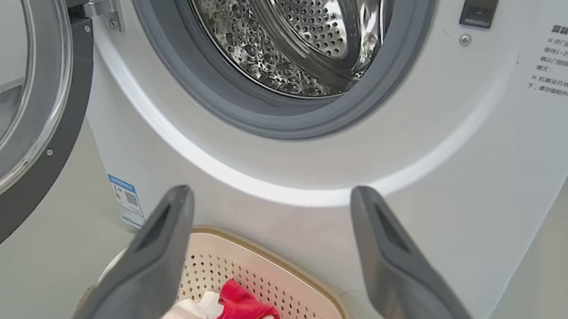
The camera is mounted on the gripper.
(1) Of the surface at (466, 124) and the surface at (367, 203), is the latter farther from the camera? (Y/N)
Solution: N
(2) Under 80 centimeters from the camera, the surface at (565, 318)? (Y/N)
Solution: Y
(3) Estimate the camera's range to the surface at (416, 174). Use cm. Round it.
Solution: around 38 centimeters
